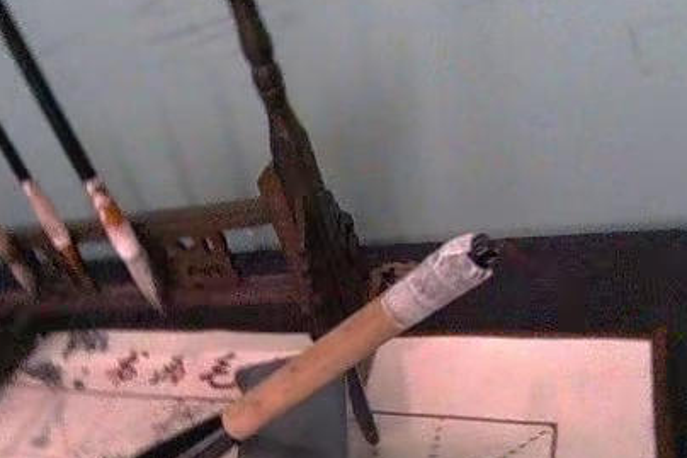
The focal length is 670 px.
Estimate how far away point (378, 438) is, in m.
0.310
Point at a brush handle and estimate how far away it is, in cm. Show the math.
Pixel: (454, 269)
Edge pixels: (347, 319), (370, 355)
Span in pixels = √((370 - 347)² + (355 - 319)²) = 43 px
Actual span ≈ 1.3 cm
Distance from the camera = focal length × actual span / span in pixels = 670 × 1.3 / 43 = 20.3 cm
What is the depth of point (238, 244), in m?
0.482
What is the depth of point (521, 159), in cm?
38.0
